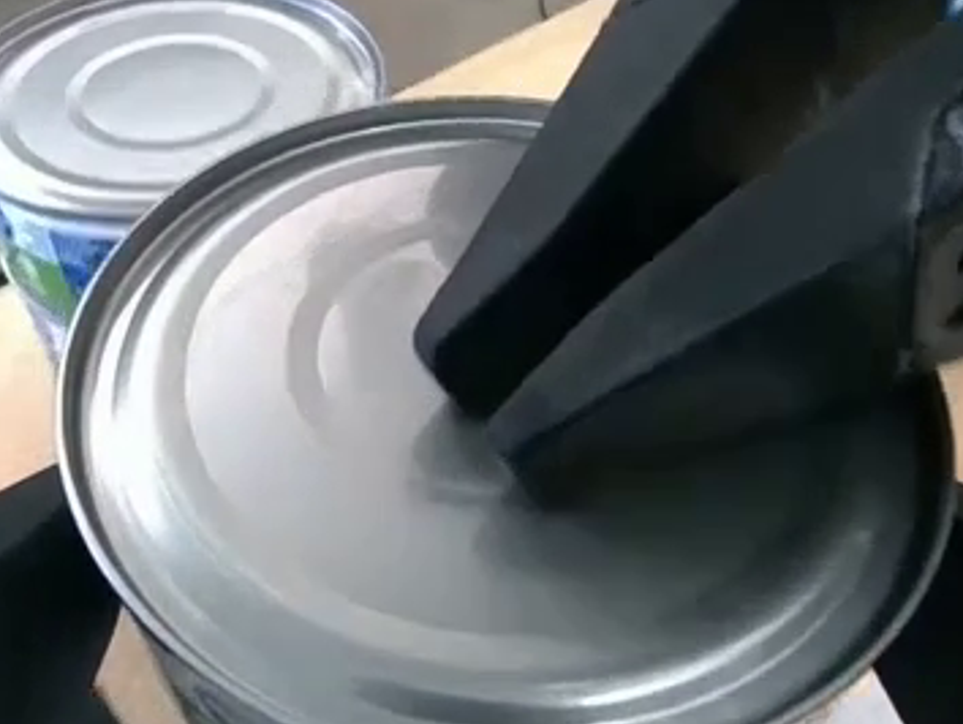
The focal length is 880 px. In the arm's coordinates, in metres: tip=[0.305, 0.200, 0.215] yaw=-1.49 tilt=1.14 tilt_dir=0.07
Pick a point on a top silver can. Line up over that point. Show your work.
Top silver can: at (471, 510)
Where the gripper would land: (481, 478)
Offset right in the image ~ -0.004 m
Offset up in the image ~ -0.022 m
Image right, in the arm's axes = (cos(yaw), sin(yaw)) = (cos(-1.49), sin(-1.49)) = (0.081, -0.997)
Image up, in the arm's axes = (-sin(yaw), cos(yaw)) = (0.997, 0.081)
Move = offset right * image right + offset up * image up = -0.004 * (0.081, -0.997) + (-0.022) * (0.997, 0.081) = (-0.022, 0.002) m
New position = tip + move = (0.305, 0.200) + (-0.022, 0.002) = (0.283, 0.202) m
Distance to move = sqrt((-0.022)**2 + 0.002**2) = 0.022 m
Lined up before the move (within 0.02 m)? 0.022 >= 0.02, so no
